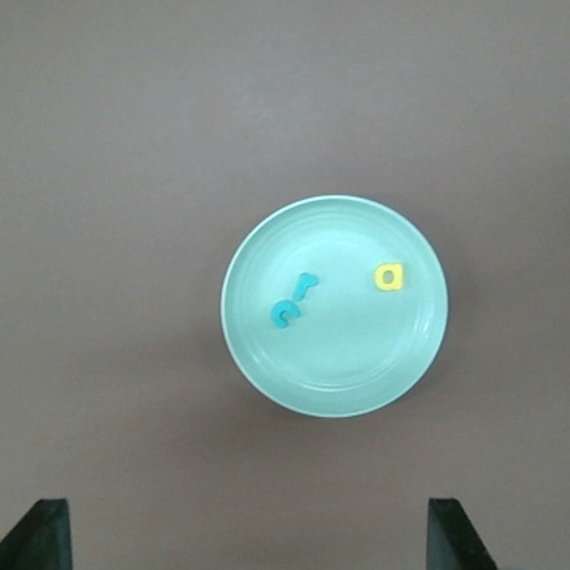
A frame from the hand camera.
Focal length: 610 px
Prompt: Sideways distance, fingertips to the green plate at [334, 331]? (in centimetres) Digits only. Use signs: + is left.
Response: -5.1

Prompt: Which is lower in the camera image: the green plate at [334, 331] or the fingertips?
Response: the fingertips

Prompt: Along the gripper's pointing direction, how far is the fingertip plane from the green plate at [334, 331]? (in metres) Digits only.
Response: 0.388

